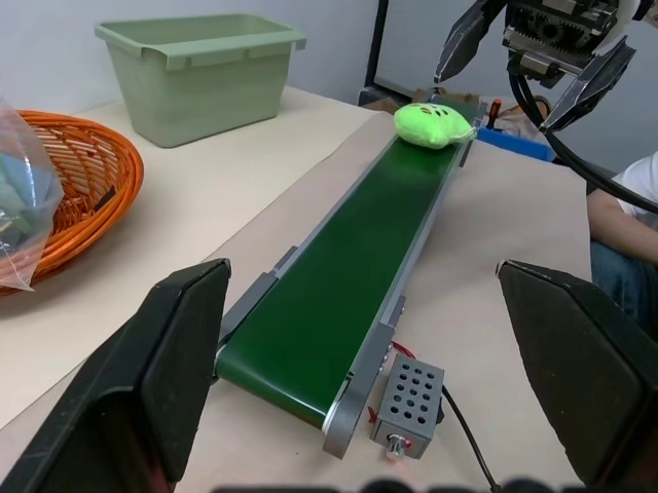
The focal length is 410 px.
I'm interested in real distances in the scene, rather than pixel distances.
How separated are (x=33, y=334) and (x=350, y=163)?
0.441 metres

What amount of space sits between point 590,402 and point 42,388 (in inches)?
13.03

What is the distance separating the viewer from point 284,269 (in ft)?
1.042

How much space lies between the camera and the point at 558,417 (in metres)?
0.078

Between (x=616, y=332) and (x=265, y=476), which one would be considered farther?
(x=265, y=476)

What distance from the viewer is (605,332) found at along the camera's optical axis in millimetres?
66

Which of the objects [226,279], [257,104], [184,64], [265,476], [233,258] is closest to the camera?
[226,279]

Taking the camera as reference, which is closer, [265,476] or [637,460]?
[637,460]

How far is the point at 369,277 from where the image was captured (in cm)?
32.2

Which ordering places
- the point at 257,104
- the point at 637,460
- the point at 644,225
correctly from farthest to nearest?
1. the point at 644,225
2. the point at 257,104
3. the point at 637,460

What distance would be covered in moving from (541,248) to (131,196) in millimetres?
464

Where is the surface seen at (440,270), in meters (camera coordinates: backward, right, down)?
(-0.437, 0.120, 0.023)

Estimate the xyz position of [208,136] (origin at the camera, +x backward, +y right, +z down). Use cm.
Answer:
(-60.0, -18.0, -16.9)

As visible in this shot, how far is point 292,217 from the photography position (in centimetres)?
48.0

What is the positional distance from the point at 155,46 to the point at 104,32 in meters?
0.083

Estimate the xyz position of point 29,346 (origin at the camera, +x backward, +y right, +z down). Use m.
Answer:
(-0.302, -0.227, 0.074)

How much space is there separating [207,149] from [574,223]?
0.527 metres

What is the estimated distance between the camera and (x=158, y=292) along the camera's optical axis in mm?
75

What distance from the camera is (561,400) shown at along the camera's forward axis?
0.077m

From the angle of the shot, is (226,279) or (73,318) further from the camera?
(73,318)

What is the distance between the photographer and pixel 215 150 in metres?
0.580

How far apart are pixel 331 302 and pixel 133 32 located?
52.1 centimetres

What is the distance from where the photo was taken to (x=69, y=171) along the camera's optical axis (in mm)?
435
